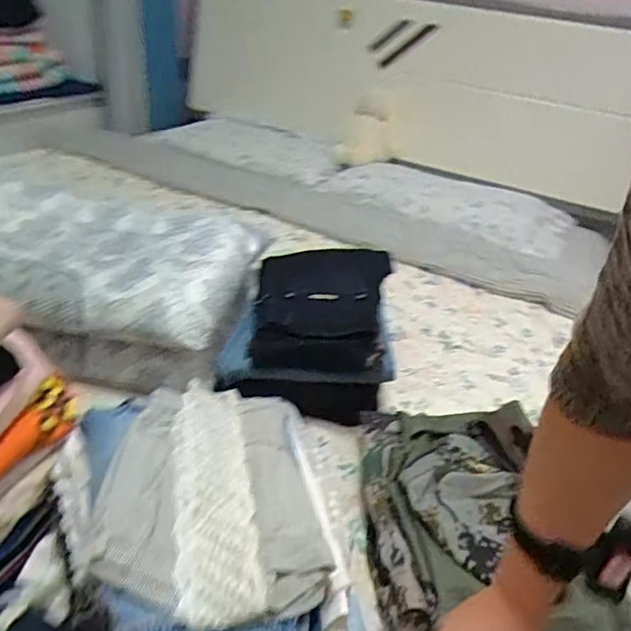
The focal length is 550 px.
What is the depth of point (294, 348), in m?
0.892
